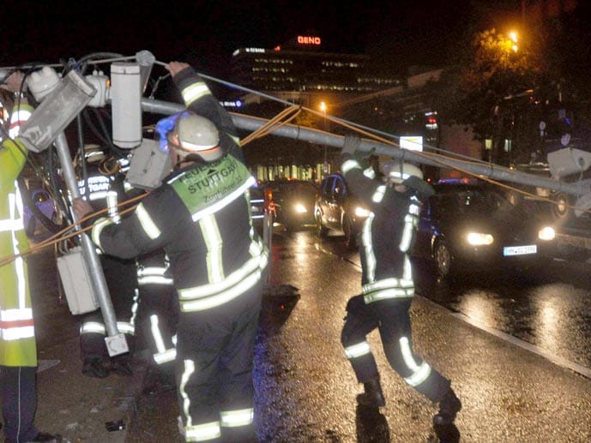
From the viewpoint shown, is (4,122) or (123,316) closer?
(4,122)

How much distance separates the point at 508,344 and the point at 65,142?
4933 millimetres

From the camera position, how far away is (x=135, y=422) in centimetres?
509

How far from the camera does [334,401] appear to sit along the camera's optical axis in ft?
17.8

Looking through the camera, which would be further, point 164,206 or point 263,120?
point 263,120

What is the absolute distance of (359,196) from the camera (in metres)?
5.04

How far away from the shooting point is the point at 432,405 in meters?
5.27

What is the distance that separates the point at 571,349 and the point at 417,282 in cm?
414

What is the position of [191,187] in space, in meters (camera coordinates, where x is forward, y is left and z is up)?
(3.59, 0.55, 0.18)

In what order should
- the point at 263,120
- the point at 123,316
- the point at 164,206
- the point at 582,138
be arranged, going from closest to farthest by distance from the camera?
the point at 164,206
the point at 263,120
the point at 123,316
the point at 582,138

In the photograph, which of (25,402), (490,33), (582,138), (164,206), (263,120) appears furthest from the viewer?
(490,33)

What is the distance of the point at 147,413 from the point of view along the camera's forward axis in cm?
527

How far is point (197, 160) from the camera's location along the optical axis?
3.74 meters

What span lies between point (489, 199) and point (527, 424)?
761cm

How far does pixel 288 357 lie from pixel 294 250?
27.6ft

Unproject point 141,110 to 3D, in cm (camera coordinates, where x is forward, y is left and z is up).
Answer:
(409, 94, 67)

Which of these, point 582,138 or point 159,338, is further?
point 582,138

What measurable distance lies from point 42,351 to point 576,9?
58.0ft

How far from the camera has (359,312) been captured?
5.28m

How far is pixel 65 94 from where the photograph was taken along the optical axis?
12.4ft

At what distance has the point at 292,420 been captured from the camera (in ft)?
16.7

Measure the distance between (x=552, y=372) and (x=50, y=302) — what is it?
22.4 ft

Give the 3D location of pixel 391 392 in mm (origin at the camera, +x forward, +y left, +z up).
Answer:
(5602, -804, -1436)
